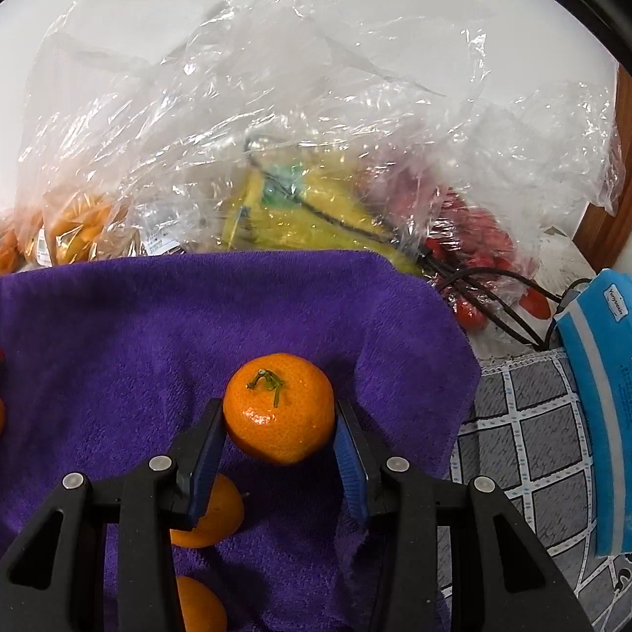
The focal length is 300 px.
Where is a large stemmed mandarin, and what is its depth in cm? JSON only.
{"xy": [279, 407], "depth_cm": 9.8}
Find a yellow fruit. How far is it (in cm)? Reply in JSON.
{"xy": [223, 518], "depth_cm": 9.1}
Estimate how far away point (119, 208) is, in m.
0.200
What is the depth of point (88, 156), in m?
0.193
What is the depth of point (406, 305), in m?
0.126
